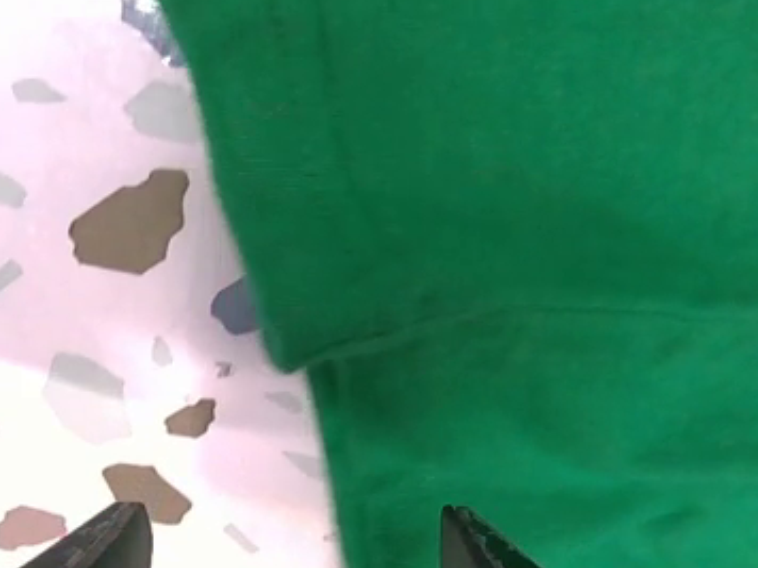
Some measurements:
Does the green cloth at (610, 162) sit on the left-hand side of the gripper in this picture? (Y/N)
N

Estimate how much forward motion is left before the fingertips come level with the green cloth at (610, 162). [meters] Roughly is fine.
0.03 m more.

